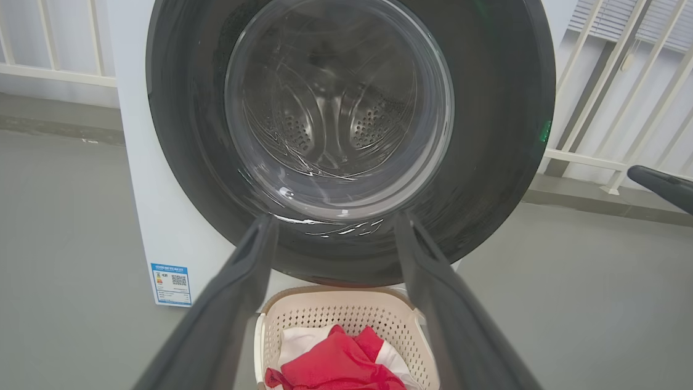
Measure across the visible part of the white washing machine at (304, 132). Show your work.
True size ≈ 54.3 cm
Edge pixels: (124, 132), (547, 132)
Size in pixels = 547 − 124 = 423 px
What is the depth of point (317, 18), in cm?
36.9
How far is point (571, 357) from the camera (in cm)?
65.0
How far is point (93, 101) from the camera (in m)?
1.171
